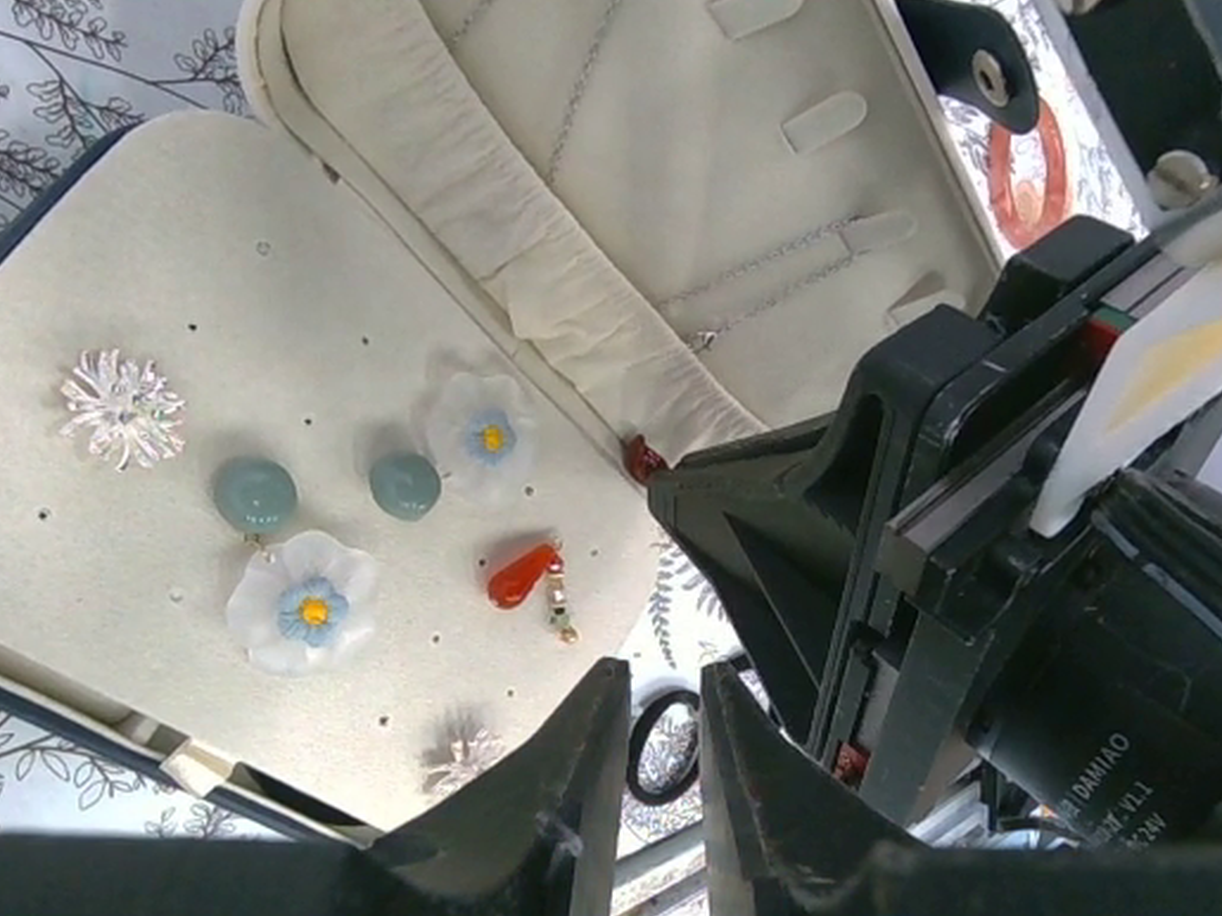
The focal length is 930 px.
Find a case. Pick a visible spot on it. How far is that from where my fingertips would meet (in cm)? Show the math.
Where the fingertips would meet: at (651, 681), depth ≈ 14.9 cm
Case: at (656, 202), depth ≈ 19.0 cm
Forward = object depth − fingertip depth = 19.0 − 14.9 = 4.1 cm
Right of the fingertips ≈ 0.0 cm
Down from the fingertips ≈ -9.3 cm
Straight-line distance = √(forward² + right² + down²) = √(4.1² + 0.0² + (-9.3)²) = 10.2 cm
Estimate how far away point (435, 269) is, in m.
0.20
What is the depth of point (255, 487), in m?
0.17
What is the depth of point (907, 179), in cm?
17.6
